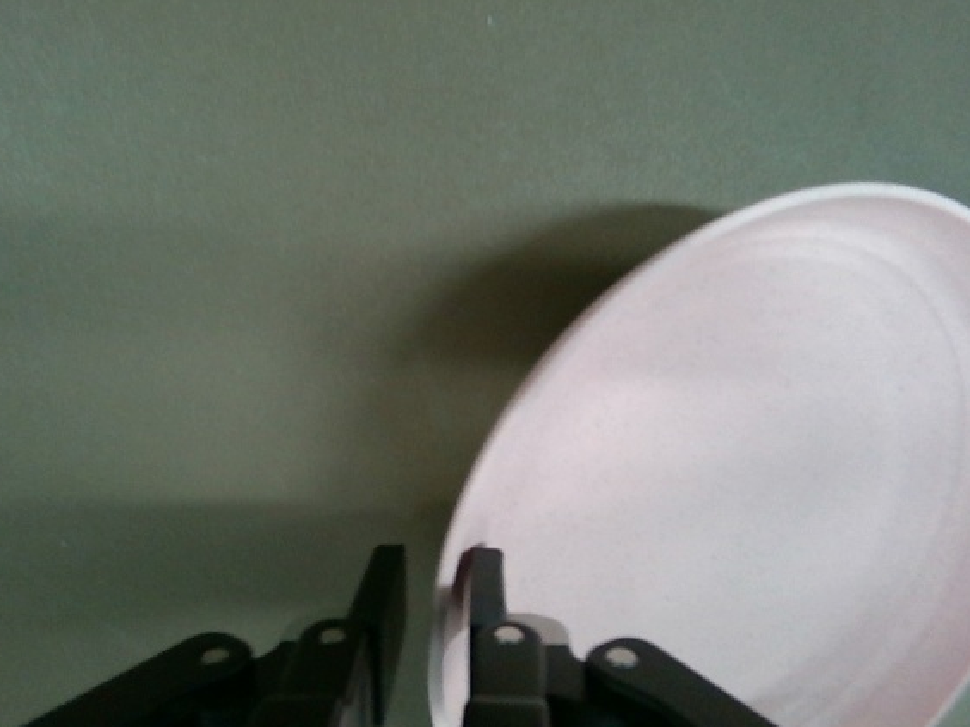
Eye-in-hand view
<question>To get the pale pink plate at pixel x=754, y=470 straight ahead of the gripper, up or down in its camera view? Answer in a sentence.</question>
<answer>The gripper, to aim squarely at the pale pink plate at pixel x=754, y=470, must move in the image up.</answer>
<question>Estimate the distance from the camera to the pale pink plate at pixel x=754, y=470. Answer in a sentence.</question>
<answer>The z-distance from the camera to the pale pink plate at pixel x=754, y=470 is 19.9 centimetres.</answer>
<question>Should the hand be moved left or right to match up with the pale pink plate at pixel x=754, y=470? Answer in a sentence.</question>
<answer>Compared with the jaws, the pale pink plate at pixel x=754, y=470 is off to the right.</answer>
